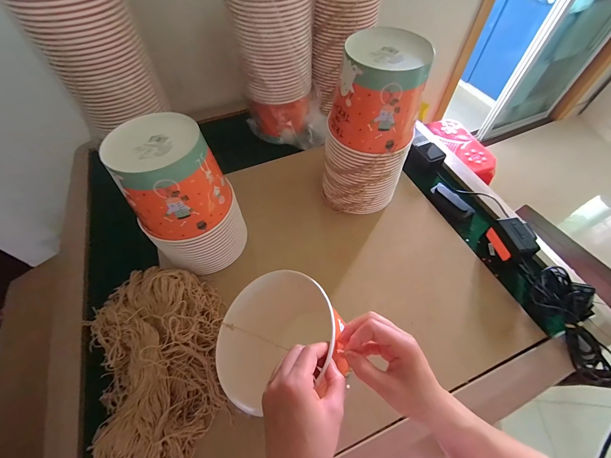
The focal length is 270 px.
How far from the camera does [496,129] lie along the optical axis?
1.85 meters

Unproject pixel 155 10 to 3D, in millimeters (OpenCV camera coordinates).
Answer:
(-380, -553, 688)

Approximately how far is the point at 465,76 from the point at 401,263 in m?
2.31

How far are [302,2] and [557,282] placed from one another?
2.217 ft

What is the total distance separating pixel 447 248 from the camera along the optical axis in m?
0.55

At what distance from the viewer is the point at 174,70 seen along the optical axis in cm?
76.8

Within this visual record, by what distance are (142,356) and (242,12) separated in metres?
0.60

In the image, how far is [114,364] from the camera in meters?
0.42

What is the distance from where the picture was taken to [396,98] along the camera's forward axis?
395 mm

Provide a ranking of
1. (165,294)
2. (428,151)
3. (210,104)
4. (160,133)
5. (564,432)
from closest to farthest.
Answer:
(160,133)
(165,294)
(428,151)
(210,104)
(564,432)

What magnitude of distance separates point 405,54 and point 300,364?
443 mm

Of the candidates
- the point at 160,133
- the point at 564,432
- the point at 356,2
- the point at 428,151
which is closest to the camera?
the point at 160,133

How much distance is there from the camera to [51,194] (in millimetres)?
976

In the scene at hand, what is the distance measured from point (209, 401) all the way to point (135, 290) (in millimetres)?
221

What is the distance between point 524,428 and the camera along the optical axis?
982 mm

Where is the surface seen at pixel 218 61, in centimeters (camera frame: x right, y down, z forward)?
(-26.3, -50.4, 82.1)

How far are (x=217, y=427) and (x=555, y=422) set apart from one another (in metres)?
1.44

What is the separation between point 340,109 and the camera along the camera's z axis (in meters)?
0.45

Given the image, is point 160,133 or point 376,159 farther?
point 376,159

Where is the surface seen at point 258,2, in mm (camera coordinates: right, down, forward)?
(-81, -392, 471)

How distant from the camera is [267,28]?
1.641 feet

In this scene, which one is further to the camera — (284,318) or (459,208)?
(459,208)

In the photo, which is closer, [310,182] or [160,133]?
[160,133]
